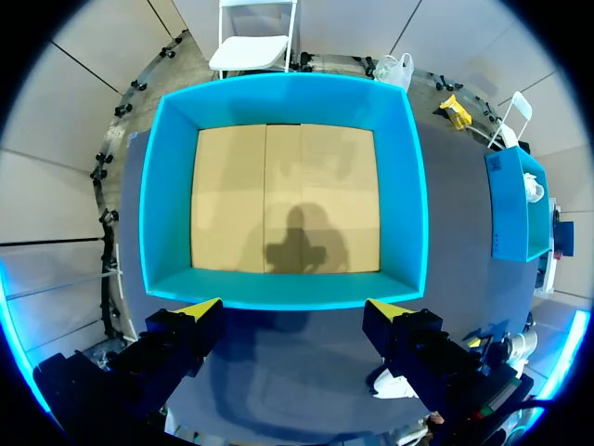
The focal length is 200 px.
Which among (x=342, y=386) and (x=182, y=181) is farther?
(x=342, y=386)

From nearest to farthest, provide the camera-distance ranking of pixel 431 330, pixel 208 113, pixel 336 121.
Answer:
pixel 431 330
pixel 208 113
pixel 336 121

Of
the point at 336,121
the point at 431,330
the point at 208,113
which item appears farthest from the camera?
the point at 336,121

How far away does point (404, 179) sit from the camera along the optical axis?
0.249 meters

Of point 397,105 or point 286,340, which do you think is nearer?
point 397,105

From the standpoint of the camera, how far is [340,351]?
13.53 inches

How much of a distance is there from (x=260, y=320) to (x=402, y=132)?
403mm

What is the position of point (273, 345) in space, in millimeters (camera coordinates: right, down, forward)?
(-44, 237, 343)

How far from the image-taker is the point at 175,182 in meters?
0.282

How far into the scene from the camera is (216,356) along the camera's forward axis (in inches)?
13.48

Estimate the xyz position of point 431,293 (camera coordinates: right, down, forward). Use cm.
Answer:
(30.4, 14.7, 34.5)

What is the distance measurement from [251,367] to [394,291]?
0.338 m

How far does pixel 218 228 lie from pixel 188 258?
86 millimetres

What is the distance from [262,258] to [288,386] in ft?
1.035

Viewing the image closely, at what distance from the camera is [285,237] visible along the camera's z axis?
340 millimetres

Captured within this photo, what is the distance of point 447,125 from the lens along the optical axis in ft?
3.706

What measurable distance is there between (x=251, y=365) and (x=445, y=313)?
479 mm

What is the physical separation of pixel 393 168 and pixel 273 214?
218 mm

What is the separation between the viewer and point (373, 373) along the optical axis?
1.128ft

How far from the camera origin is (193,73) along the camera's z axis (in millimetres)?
1109

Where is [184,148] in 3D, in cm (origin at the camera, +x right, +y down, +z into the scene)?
(-20.2, -14.3, 29.5)

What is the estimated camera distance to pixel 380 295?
214mm

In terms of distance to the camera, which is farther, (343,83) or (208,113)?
(208,113)
